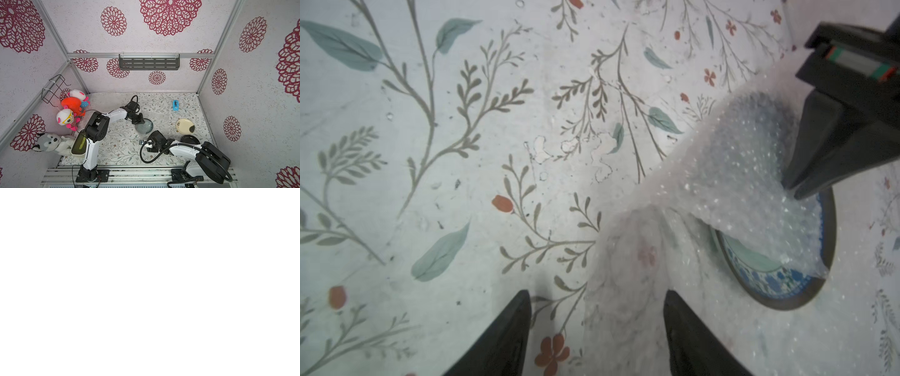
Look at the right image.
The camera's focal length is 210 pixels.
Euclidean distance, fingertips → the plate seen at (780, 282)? The gap is 160 millimetres.
